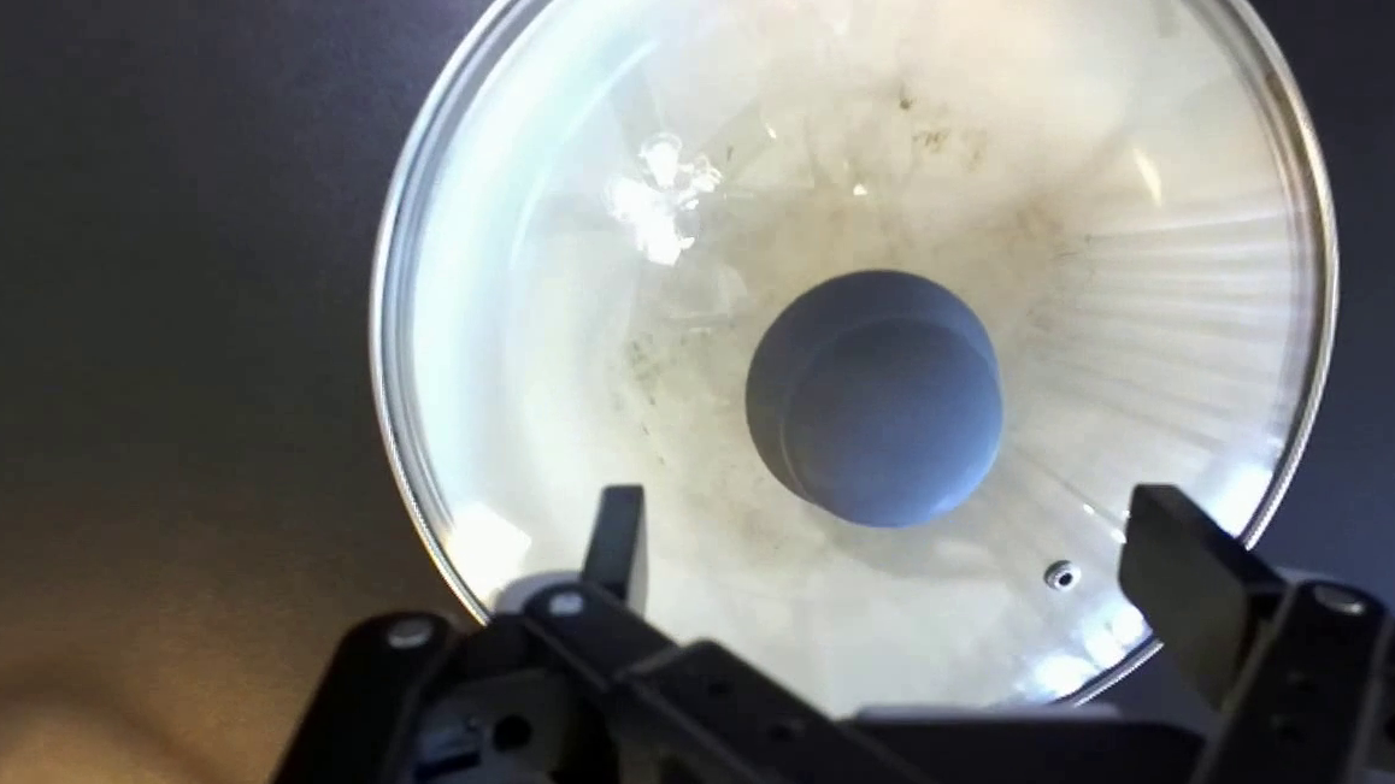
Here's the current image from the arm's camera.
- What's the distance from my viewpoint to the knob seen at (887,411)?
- 20.2 cm.
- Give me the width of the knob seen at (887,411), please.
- 6.1 cm.
